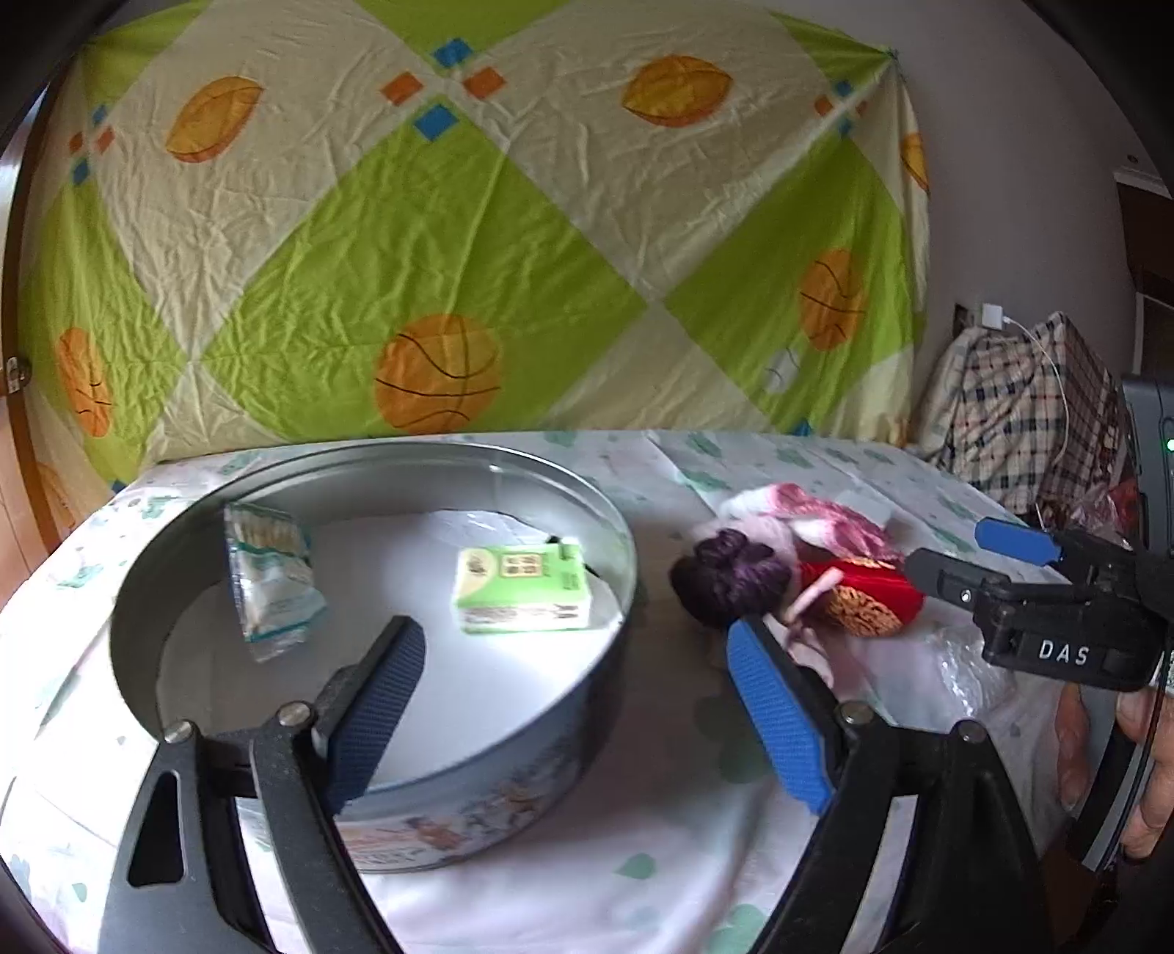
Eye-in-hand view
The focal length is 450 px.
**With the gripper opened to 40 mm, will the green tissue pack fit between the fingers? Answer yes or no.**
No.

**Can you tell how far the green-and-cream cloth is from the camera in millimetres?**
398 mm.

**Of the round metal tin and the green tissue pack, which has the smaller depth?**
The round metal tin.

